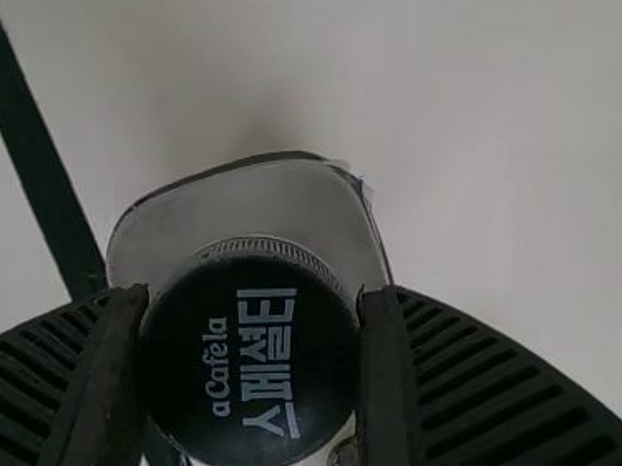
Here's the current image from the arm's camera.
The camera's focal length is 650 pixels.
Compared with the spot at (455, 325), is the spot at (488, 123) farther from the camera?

Yes

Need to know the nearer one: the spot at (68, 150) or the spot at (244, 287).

The spot at (244, 287)

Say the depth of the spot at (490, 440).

7.9 cm

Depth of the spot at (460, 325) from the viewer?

10.5 cm

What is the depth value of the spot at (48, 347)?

10.0 cm

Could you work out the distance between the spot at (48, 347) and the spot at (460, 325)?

6.5 cm

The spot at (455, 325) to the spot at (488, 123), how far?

18.3 cm

